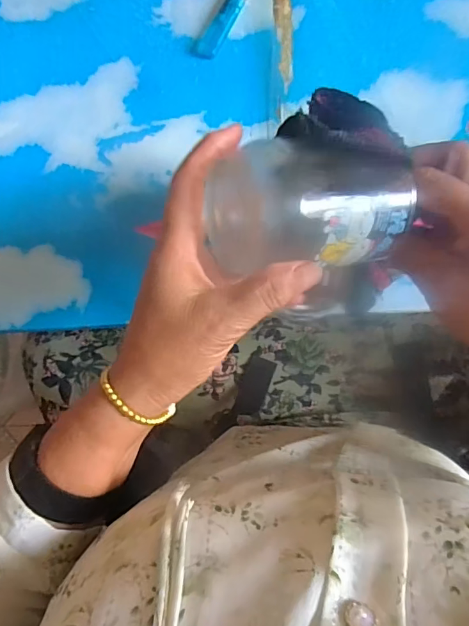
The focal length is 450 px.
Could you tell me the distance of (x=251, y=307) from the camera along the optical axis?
229 millimetres

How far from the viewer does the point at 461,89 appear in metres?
0.43

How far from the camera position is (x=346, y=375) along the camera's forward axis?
51.4 cm

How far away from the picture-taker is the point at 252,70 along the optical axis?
1.489 ft

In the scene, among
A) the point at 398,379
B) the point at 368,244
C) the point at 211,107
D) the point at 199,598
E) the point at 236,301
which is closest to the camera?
the point at 199,598

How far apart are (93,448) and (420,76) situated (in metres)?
0.44

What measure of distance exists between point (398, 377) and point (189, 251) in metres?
0.34

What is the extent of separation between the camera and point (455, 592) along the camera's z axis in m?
0.18

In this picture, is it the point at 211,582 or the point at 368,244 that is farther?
the point at 368,244

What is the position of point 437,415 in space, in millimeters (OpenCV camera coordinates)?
(218, 111, 483)

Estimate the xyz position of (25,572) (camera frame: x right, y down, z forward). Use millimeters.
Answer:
(-117, 145, 245)

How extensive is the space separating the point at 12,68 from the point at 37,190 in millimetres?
137

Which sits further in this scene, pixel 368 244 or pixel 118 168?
pixel 118 168

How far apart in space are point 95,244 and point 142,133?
12.0cm

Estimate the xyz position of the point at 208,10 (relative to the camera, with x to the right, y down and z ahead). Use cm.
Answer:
(-2.6, -30.2, 46.9)

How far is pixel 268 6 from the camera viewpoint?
1.506ft

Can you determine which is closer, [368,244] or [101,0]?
[368,244]

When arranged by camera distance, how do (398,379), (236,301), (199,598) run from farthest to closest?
(398,379) → (236,301) → (199,598)

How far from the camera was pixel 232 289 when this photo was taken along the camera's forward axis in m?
0.24

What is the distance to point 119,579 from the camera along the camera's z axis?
205 mm

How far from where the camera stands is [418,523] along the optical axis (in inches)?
8.17

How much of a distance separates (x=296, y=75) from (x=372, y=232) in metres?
0.27

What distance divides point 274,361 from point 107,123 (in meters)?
0.30
